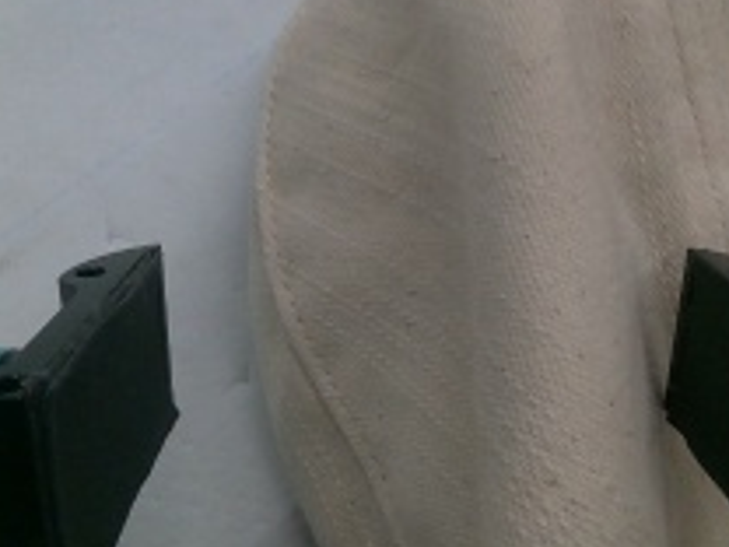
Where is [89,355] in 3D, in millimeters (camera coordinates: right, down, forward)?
(-28, 8, 77)

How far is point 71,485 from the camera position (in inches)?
2.85

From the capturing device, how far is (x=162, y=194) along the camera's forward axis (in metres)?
0.147

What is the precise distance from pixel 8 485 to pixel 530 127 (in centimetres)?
7.4

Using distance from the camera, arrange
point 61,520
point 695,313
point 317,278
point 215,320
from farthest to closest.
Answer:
point 215,320 > point 317,278 > point 695,313 > point 61,520

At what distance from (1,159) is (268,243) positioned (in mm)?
66

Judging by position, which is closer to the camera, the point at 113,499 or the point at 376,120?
the point at 113,499

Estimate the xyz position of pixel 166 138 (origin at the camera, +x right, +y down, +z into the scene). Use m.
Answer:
(-0.040, -0.027, 0.152)

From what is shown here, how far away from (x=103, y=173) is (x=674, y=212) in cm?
10.4

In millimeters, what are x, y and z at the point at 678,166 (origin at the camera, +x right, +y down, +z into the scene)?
(41, -14, 99)

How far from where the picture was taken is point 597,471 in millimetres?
88

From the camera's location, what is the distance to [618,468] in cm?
8.9

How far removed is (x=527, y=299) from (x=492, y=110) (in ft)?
0.088

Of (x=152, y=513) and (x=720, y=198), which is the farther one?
(x=152, y=513)

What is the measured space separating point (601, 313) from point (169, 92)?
10.2cm

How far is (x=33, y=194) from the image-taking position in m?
0.145

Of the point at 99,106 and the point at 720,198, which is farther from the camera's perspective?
the point at 99,106

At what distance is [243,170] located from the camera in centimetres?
15.0

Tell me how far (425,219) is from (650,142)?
3.1 centimetres

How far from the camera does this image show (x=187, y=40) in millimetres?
161

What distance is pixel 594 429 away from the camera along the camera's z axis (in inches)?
3.54

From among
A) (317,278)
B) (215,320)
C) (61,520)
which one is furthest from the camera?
(215,320)

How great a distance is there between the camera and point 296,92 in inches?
4.20
